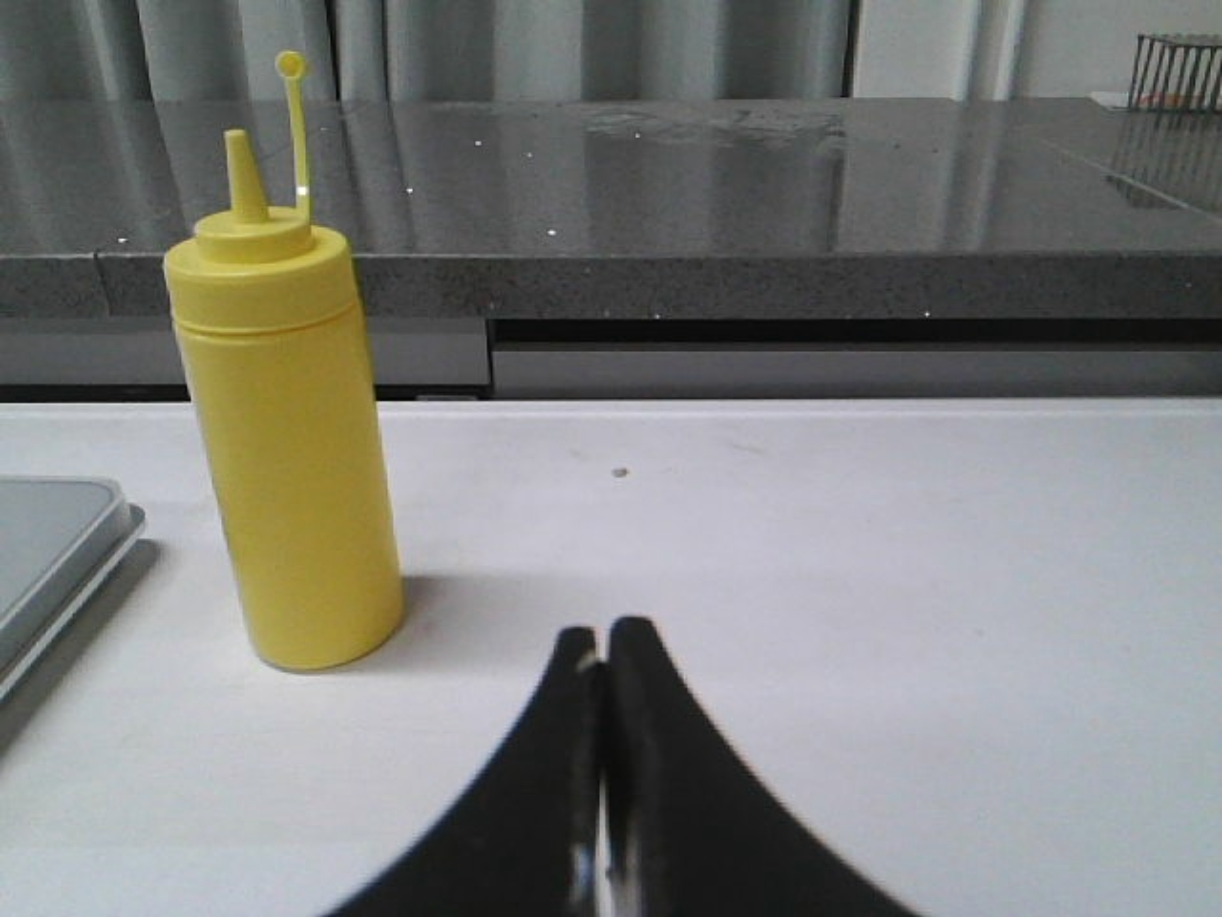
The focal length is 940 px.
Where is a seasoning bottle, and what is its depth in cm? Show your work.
Position in the image: (289, 440)
Edge pixels: (189, 387), (369, 346)
Size in the image = sqrt((369 - 189)^2 + (387 - 346)^2) = 185 px
Real size: about 6.1 cm
Distance from the camera = focal length * real size / size in the image = 940 * 6.1 / 185 = 31.0 cm
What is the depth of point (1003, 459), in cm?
51.7
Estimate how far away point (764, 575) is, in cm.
42.7
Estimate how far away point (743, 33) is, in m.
1.07
